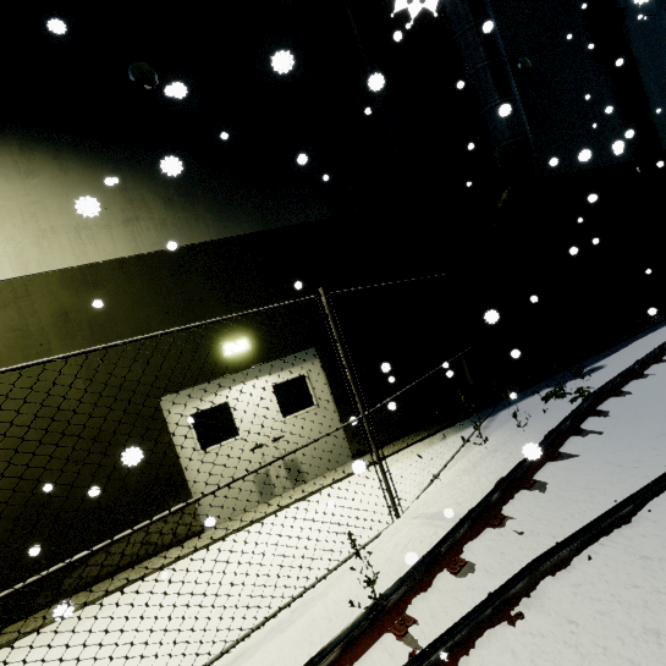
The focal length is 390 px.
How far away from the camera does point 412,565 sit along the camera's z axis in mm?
3581

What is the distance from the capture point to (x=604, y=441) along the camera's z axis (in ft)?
15.1

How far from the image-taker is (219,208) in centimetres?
774

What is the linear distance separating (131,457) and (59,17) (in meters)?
8.36

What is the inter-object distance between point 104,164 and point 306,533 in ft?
23.1

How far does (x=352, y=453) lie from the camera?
25.9ft

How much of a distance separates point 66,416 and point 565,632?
7.05 metres

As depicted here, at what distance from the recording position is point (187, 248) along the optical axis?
293 inches

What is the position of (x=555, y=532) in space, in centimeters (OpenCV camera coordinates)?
(201, 180, 335)

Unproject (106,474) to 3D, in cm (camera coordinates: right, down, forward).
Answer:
(-367, 233, 647)

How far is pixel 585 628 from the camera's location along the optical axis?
2.36m

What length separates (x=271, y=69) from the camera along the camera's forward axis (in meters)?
8.55

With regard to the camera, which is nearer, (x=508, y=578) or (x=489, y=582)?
(x=508, y=578)

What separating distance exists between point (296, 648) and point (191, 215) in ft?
22.6

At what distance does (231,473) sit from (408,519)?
12.5ft

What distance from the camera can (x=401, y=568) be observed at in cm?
361

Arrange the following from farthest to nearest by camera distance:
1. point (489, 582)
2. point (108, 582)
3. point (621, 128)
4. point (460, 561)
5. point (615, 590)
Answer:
1. point (621, 128)
2. point (108, 582)
3. point (460, 561)
4. point (489, 582)
5. point (615, 590)

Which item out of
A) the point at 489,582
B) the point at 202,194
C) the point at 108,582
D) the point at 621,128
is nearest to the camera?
the point at 489,582

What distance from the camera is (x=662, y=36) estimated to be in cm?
1410

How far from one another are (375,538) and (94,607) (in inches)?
170

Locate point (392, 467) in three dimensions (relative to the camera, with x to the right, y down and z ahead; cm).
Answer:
(111, 248, 701)

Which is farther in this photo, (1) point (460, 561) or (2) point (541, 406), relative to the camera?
(2) point (541, 406)
